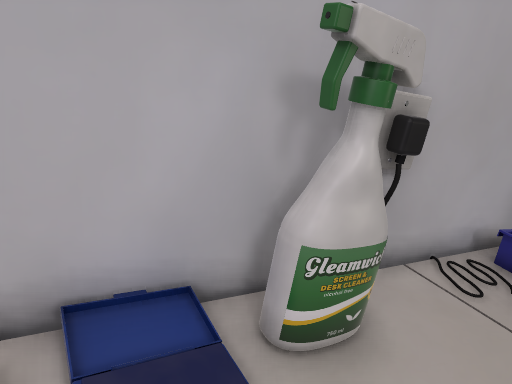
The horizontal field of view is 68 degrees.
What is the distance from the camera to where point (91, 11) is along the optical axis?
24.6cm

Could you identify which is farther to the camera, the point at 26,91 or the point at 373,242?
the point at 373,242

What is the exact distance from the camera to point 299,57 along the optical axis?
1.110 ft

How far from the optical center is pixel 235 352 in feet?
1.013

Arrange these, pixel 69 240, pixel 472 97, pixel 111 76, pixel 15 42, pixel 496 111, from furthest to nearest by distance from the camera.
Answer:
pixel 496 111, pixel 472 97, pixel 69 240, pixel 111 76, pixel 15 42

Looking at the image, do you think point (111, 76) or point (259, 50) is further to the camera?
point (259, 50)

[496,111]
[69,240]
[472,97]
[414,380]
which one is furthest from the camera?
[496,111]

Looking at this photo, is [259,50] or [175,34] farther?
[259,50]

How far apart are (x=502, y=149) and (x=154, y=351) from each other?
56.7cm

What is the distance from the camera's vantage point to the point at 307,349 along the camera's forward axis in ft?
1.053

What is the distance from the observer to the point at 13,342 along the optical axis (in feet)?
0.914

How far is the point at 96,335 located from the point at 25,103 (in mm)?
176

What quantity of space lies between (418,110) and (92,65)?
32.6 cm

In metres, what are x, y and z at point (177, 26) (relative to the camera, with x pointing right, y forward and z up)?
(-0.057, 0.277, 0.120)

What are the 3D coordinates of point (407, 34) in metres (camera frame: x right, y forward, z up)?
(0.108, 0.270, 0.112)

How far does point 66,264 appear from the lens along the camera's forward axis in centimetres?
29.8

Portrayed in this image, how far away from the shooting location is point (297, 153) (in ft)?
1.235

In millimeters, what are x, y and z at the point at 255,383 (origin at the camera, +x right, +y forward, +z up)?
(0, 282, -142)

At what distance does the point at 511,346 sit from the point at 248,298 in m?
0.270

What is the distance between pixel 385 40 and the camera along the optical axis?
0.262 metres

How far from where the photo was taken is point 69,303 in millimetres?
311

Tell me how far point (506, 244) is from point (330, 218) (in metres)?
0.426

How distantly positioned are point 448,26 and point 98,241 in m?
0.422
